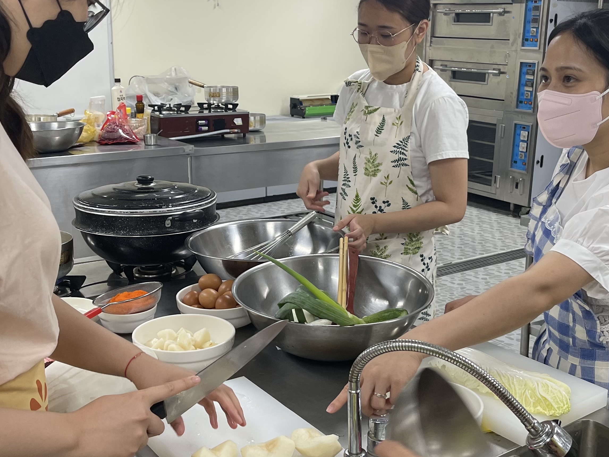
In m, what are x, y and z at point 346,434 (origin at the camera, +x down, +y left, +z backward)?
(0.36, -0.07, -1.25)

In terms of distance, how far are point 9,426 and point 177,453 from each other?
45 centimetres

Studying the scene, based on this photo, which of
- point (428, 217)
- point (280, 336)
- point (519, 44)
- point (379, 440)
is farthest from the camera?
point (519, 44)

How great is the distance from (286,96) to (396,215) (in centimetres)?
546

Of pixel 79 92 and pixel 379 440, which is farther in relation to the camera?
pixel 79 92

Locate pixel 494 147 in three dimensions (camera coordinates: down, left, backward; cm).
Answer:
(-74, -175, -651)

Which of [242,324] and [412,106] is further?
[412,106]

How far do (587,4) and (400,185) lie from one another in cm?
468

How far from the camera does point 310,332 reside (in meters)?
1.45

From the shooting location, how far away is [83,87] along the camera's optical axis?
20.4ft

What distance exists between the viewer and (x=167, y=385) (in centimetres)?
100

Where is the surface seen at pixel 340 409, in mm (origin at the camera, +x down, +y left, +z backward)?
(344, -69, -1350)

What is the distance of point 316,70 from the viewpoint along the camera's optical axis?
7575 millimetres

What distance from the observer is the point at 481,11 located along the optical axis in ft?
20.6

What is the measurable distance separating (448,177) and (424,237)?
9.7 inches

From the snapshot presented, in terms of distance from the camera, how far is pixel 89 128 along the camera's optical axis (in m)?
4.58

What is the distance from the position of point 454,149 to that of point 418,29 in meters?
0.44

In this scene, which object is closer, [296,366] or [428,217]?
[296,366]

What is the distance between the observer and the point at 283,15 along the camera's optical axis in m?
7.21

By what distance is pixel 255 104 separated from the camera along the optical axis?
7253 millimetres

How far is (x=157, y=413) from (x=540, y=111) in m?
1.20

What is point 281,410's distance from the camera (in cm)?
132

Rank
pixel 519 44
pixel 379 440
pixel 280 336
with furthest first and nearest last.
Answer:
1. pixel 519 44
2. pixel 280 336
3. pixel 379 440
